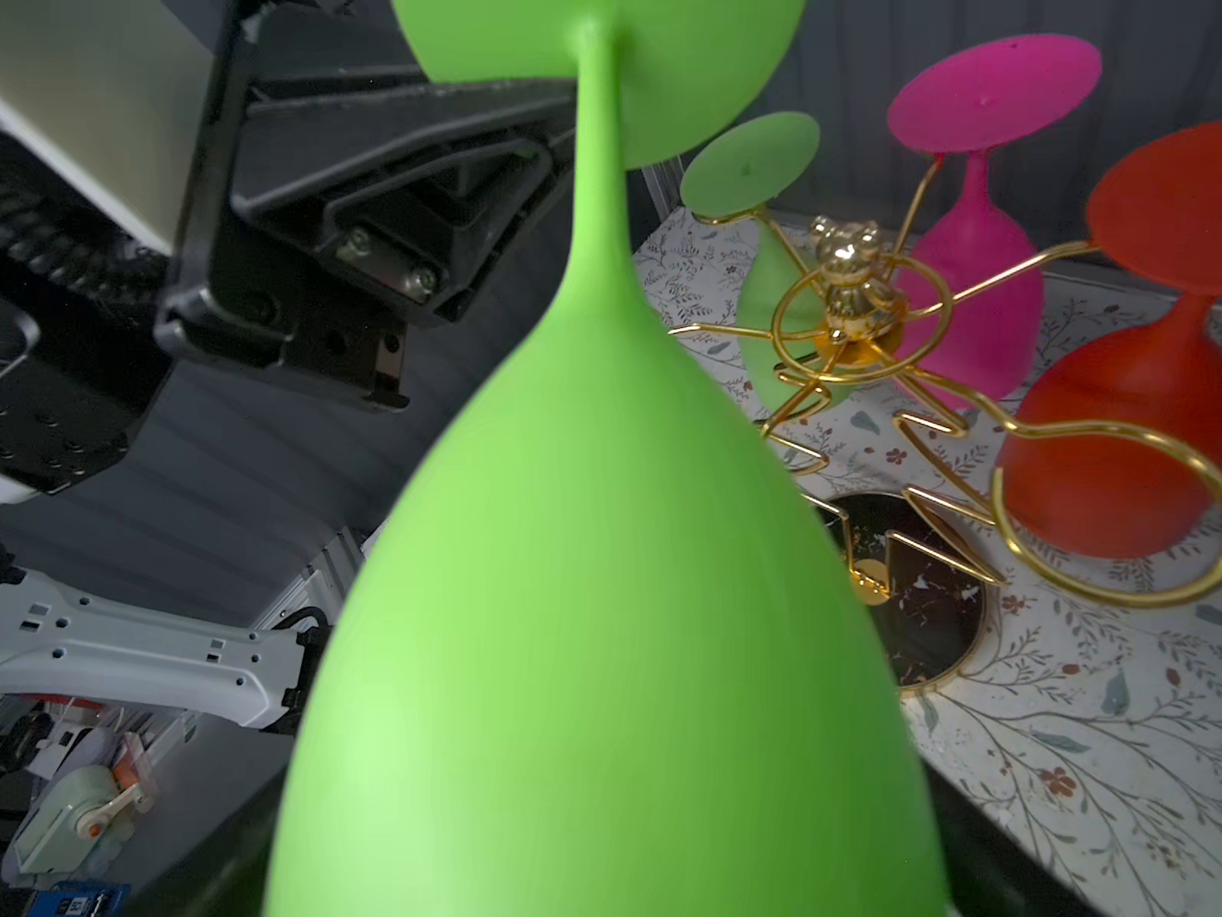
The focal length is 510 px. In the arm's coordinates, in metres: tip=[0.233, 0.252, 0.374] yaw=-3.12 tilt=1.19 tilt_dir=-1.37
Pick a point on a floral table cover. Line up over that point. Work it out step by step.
Floral table cover: at (1174, 781)
Spot straight below the gripper: (604, 740)
Offset right in the picture ≈ 0.211 m
Offset up in the picture ≈ 0.027 m (as if seen from straight overhead; perspective puts the point's pixel below the landing spot)
Picture right, in the arm's axes = (cos(yaw), sin(yaw)) = (cos(-3.12), sin(-3.12)) = (-1.000, -0.022)
Picture up, in the arm's axes = (-sin(yaw), cos(yaw)) = (0.022, -1.000)
Move = offset right · picture right + offset up · picture up = 0.211 · (-1.000, -0.022) + 0.027 · (0.022, -1.000) = (-0.210, -0.032) m
Target = tip + move = (0.233, 0.252) + (-0.210, -0.032) = (0.023, 0.220) m
Distance to move = √((-0.210)² + (-0.032)²) = 0.212 m
Lined up to begin with (within 0.02 m)? 0.212 ≥ 0.02, so no
